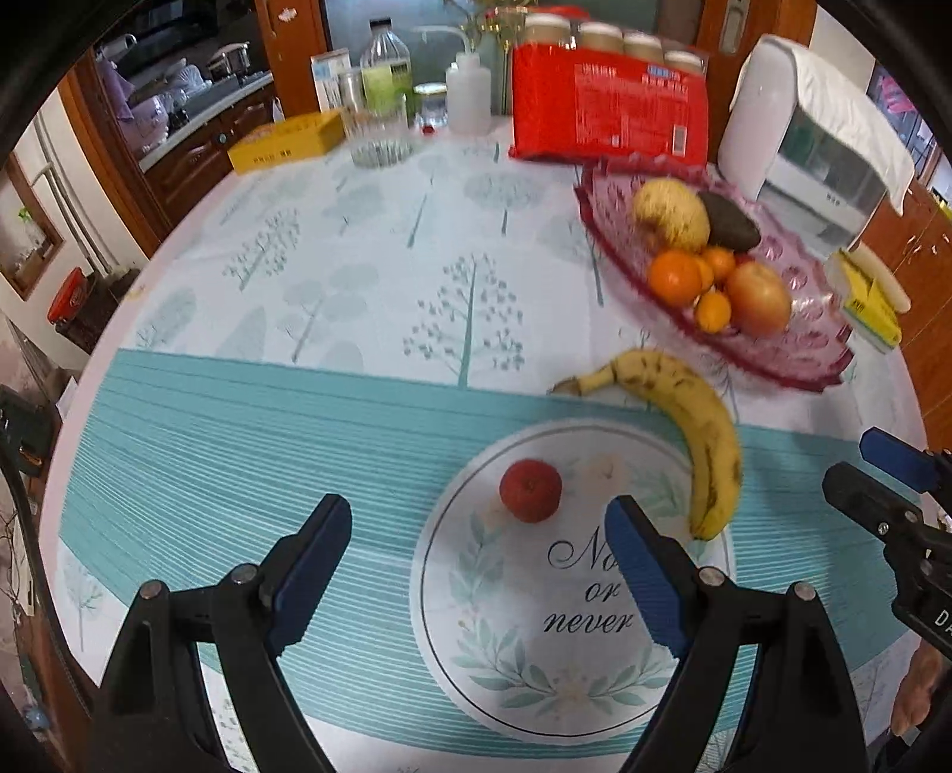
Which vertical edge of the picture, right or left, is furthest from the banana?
Left

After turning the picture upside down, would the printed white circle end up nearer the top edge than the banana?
Yes

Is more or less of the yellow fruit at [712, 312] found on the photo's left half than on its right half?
Less

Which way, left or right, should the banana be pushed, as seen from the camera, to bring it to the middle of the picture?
Left

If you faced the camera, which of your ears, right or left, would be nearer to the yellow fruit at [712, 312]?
Left

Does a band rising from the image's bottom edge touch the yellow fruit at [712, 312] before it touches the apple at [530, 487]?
No

